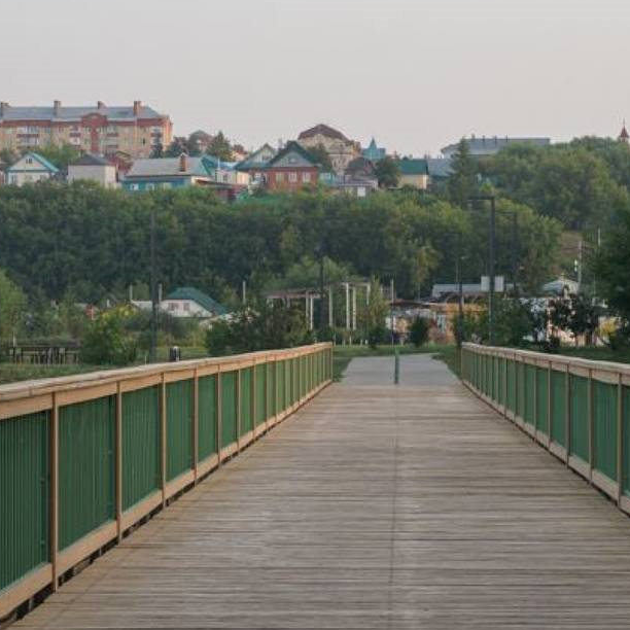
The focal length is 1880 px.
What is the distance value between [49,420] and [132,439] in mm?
3067

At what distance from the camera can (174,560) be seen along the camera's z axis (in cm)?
1144

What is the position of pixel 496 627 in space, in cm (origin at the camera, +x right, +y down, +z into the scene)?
(85, 147, 878)

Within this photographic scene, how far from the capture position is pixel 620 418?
558 inches

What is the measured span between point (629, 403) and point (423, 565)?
10.3 feet

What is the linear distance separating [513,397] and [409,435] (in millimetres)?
3358

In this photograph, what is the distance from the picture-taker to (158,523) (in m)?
13.5

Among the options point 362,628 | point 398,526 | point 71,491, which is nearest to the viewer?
point 362,628

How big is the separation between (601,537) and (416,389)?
32712mm

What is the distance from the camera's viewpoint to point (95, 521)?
37.0ft

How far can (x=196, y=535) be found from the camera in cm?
1276

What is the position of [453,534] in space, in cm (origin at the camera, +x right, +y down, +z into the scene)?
(95, 151, 1284)

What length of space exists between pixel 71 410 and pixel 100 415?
1026 millimetres

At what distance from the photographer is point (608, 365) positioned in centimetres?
1496

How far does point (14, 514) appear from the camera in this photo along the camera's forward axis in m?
8.95

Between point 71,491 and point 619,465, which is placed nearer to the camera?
point 71,491

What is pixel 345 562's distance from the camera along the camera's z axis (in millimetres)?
11307

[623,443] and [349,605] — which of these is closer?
[349,605]

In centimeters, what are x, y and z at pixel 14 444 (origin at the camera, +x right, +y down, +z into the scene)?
(-142, 61, 889)

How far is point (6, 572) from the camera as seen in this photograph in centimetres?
876

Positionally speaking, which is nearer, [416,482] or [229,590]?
[229,590]

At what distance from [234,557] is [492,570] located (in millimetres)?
1683

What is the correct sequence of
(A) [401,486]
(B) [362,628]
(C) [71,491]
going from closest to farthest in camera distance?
(B) [362,628] < (C) [71,491] < (A) [401,486]
